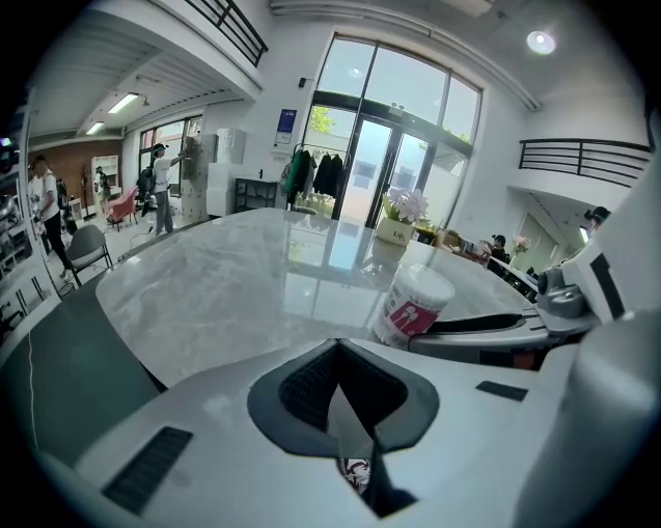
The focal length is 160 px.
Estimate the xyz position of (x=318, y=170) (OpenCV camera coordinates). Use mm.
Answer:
(-227, -1655, 2542)

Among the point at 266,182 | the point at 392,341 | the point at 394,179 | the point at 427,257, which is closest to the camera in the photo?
the point at 392,341

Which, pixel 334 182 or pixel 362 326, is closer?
pixel 362 326

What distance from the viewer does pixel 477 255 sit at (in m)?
2.50

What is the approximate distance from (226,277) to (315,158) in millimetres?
3075

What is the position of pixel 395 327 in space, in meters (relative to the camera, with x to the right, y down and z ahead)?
(0.061, 0.060, 0.136)

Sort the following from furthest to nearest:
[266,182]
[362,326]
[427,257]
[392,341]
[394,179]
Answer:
[394,179] > [266,182] > [427,257] > [362,326] > [392,341]

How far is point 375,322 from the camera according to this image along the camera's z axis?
16.4 centimetres

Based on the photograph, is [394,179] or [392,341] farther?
[394,179]

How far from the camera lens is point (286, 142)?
236.5 cm

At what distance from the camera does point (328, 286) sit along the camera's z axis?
0.706ft

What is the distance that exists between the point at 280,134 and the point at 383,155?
6.437ft

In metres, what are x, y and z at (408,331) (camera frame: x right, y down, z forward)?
(0.070, 0.062, 0.128)

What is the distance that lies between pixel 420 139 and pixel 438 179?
906 millimetres

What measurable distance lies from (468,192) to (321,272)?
3.85 m

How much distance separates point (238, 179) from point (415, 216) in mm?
3042

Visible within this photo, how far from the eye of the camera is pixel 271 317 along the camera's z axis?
14.6cm

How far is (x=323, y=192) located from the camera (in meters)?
2.61

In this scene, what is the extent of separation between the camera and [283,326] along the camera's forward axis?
141 millimetres

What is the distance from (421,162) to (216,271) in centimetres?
371.8

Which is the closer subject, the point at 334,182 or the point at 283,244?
the point at 283,244

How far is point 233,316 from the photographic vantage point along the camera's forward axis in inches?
5.28

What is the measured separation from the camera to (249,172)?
2616mm
